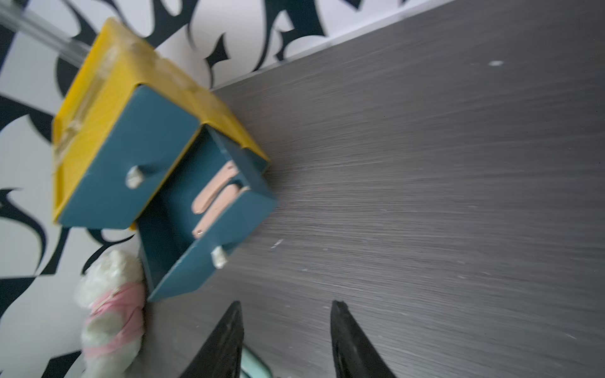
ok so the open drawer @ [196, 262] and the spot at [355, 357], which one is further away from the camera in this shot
the open drawer @ [196, 262]

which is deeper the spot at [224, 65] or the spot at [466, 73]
the spot at [224, 65]

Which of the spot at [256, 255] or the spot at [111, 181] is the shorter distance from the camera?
the spot at [111, 181]

